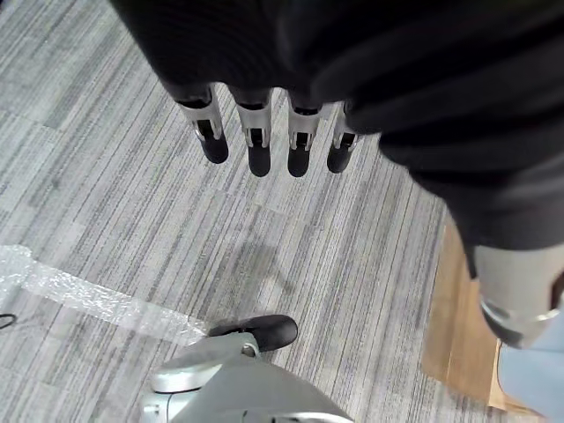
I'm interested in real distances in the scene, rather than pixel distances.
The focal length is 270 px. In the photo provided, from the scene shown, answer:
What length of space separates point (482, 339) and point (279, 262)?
1.383 ft

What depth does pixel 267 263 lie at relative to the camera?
63.2cm

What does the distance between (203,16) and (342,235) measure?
0.637 meters

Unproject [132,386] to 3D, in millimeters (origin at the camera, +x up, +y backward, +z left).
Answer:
(-308, -539, 301)

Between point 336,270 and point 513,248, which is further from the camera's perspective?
point 336,270

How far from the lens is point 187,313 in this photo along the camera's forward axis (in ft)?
1.904

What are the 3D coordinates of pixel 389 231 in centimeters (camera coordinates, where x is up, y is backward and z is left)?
(-0.8, -70.4, -26.1)

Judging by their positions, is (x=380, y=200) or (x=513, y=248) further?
(x=380, y=200)

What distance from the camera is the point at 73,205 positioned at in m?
0.566

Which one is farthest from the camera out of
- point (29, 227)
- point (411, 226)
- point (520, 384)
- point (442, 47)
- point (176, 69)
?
point (411, 226)

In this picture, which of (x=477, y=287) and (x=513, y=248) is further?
(x=477, y=287)

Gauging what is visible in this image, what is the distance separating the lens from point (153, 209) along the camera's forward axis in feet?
1.957

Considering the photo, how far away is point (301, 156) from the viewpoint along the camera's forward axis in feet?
0.576

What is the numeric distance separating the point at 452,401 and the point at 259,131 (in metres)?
0.777

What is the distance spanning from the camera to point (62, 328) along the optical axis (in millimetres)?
524

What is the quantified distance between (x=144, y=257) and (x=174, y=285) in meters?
0.085

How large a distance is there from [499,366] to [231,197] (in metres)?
0.603

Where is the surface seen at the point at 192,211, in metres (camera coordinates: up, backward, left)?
(0.039, -0.613, 0.210)

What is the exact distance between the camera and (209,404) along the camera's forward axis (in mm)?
217

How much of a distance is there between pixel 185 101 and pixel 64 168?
2.088 ft

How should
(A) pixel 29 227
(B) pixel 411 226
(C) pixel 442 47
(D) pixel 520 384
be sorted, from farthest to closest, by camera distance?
1. (B) pixel 411 226
2. (A) pixel 29 227
3. (D) pixel 520 384
4. (C) pixel 442 47

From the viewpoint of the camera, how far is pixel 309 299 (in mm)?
636

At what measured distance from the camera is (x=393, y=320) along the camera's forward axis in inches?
25.96
